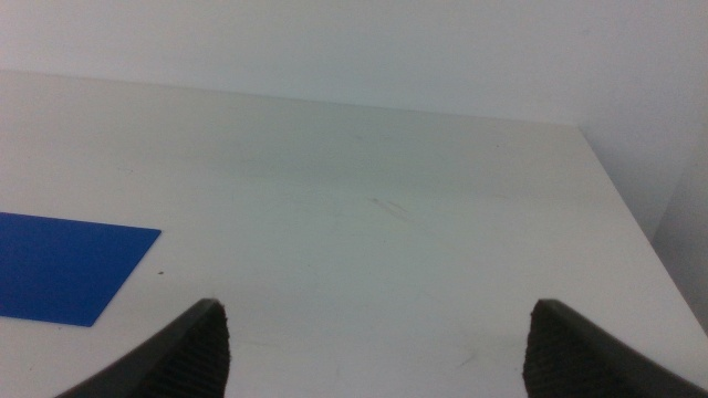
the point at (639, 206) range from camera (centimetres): 68
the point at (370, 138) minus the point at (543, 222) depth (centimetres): 14
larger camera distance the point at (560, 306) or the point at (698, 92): point at (698, 92)
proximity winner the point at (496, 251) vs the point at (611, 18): point at (496, 251)
